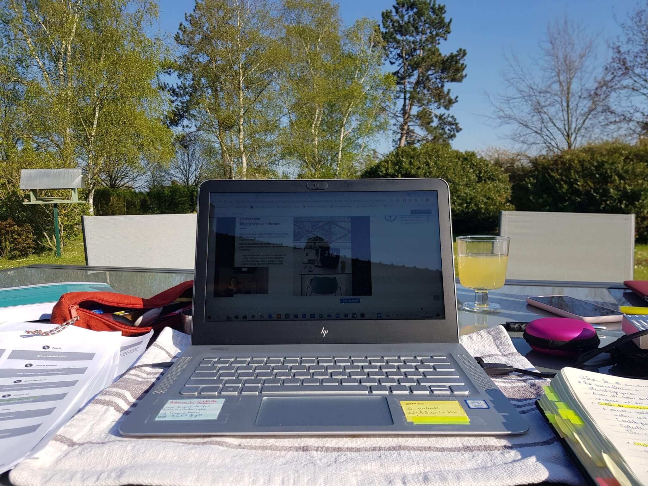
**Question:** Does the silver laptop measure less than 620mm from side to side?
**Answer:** yes

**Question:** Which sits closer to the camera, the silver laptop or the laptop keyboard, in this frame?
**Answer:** the laptop keyboard

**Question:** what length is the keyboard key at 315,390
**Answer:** 91mm

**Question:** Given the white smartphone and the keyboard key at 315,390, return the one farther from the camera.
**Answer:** the white smartphone

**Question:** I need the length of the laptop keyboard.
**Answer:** 241mm

